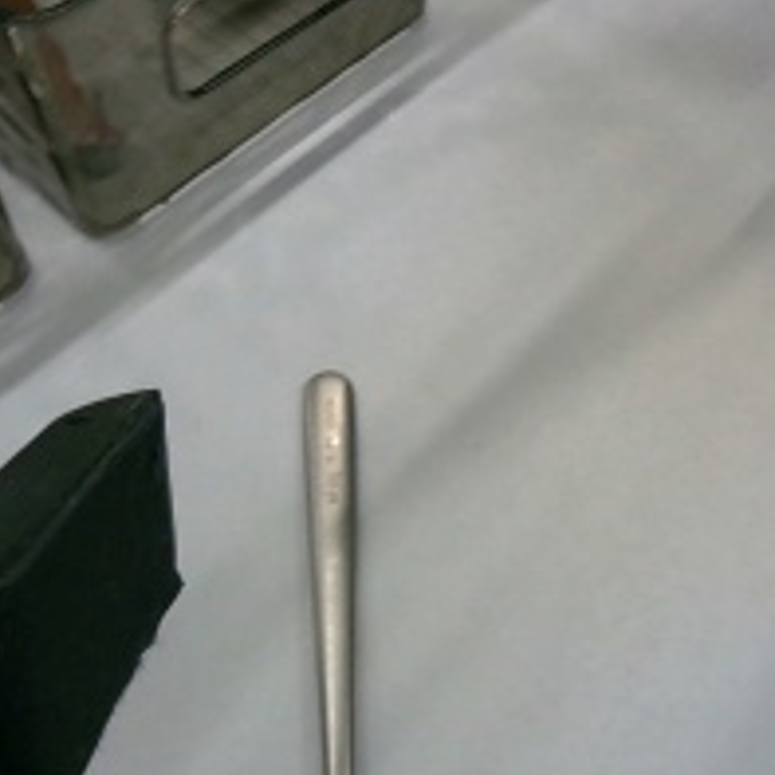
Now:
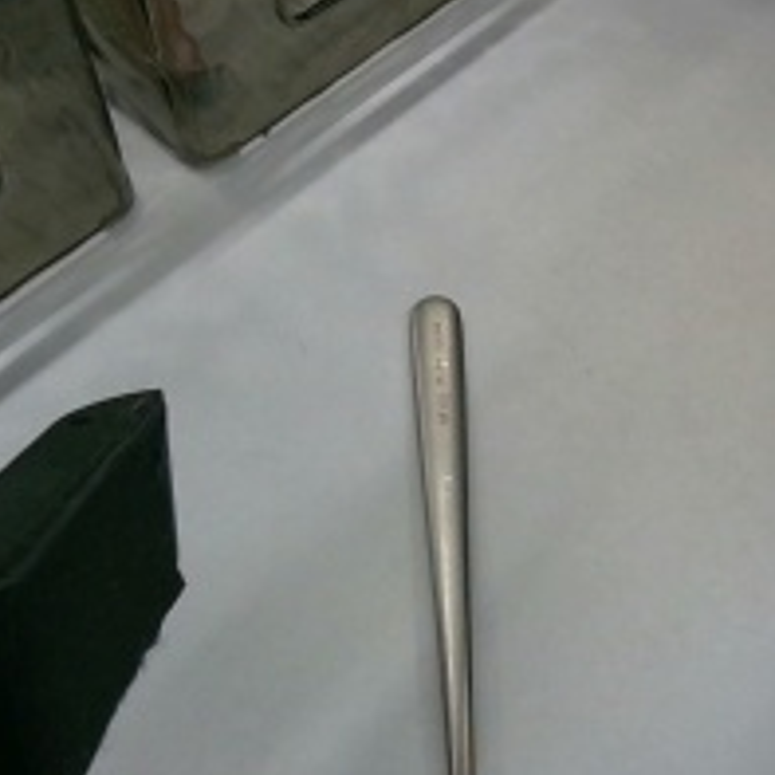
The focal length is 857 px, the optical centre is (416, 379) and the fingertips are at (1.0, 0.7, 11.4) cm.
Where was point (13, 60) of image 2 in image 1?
out of view
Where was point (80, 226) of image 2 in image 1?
out of view
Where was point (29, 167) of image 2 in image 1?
out of view
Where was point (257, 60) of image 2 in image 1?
[154, 133]
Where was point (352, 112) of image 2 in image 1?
[252, 179]
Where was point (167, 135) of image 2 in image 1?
[64, 205]
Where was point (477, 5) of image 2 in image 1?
[381, 68]
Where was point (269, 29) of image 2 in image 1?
[163, 105]
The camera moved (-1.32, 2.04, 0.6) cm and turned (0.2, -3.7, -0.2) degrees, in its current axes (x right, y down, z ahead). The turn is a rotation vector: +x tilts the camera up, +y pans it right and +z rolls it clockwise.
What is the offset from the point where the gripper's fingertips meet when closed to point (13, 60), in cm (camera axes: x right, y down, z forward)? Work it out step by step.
Match in image 1: out of view, so can't triangulate
Depth by eye ≈ 17.7 cm
Right of the camera = (x - centre x) × depth / focal length = (13 - 416) × 17.7 / 857 = -8.3 cm
Down from the camera = (y - centre y) × depth / focal length = (60 - 379) × 17.7 / 857 = -6.6 cm
Offset = (right, down, depth) - fingertips = (-8.3, -6.6, 17.7) - (1.0, 0.7, 11.4) = (-9.3, -7.3, 6.3) cm
Would the fingertips close on that exact spot? no
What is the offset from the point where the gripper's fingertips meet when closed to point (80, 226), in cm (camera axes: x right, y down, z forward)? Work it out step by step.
Match in image 1: out of view, so can't triangulate
Depth by eye ≈ 22.3 cm
Right of the camera = (x - centre x) × depth / focal length = (80 - 416) × 22.3 / 857 = -8.7 cm
Down from the camera = (y - centre y) × depth / focal length = (226 - 379) × 22.3 / 857 = -4.0 cm
Offset = (right, down, depth) - fingertips = (-8.7, -4.0, 22.3) - (1.0, 0.7, 11.4) = (-9.7, -4.7, 10.9) cm
Would the fingertips close on that exact spot? no
